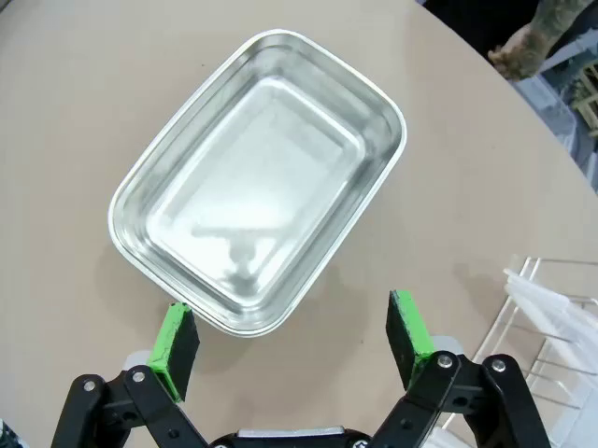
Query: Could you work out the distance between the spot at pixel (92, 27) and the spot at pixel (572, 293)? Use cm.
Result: 60.6 centimetres
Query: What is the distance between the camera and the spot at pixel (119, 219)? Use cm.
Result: 20.8 centimetres
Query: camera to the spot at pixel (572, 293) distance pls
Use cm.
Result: 31.6 centimetres
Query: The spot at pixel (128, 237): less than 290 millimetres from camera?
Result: Yep
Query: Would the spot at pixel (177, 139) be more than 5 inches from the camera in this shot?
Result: Yep
